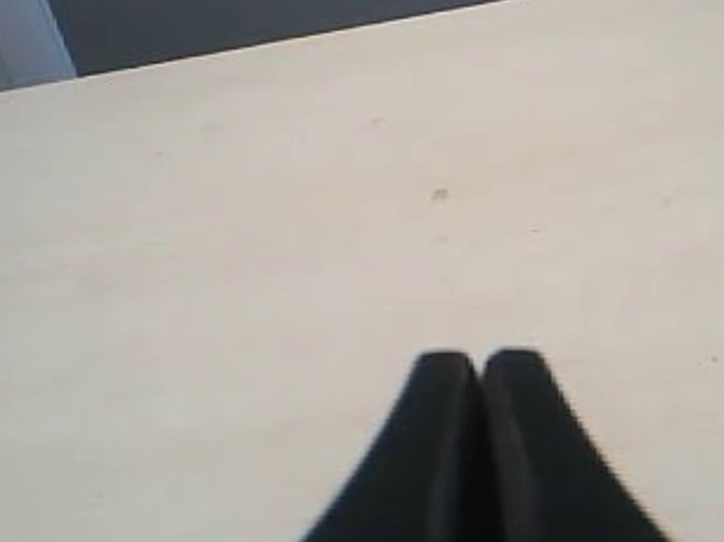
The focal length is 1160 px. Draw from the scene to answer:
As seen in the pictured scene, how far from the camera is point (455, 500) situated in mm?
92

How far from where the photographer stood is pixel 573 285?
0.468 meters

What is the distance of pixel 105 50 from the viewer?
108.3 cm

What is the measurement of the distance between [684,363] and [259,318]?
7.03 inches

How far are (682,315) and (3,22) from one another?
800 mm

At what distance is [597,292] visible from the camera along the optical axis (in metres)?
0.460

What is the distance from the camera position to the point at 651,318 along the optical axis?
1.442ft

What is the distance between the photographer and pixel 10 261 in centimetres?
58.4

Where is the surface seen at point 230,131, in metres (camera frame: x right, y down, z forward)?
(-0.072, -0.077, 0.644)

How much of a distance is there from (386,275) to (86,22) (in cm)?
66.5

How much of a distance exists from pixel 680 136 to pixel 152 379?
10.37 inches

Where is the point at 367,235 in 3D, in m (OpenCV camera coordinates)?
(0.003, -0.016, 0.530)

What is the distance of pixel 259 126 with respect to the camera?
2.106 ft

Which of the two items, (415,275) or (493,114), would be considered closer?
(415,275)

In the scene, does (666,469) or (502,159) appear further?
(502,159)

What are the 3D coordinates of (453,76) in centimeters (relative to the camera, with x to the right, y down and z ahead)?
(5.0, -10.8, 64.2)

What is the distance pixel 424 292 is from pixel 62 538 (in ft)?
0.533

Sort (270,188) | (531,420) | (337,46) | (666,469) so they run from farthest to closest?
(337,46) > (270,188) > (666,469) > (531,420)

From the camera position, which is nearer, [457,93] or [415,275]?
[415,275]

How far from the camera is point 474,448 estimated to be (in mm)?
98

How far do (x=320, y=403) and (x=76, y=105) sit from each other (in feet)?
1.134

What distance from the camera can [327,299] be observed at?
497mm

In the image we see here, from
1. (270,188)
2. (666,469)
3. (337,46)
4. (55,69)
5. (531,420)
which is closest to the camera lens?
(531,420)
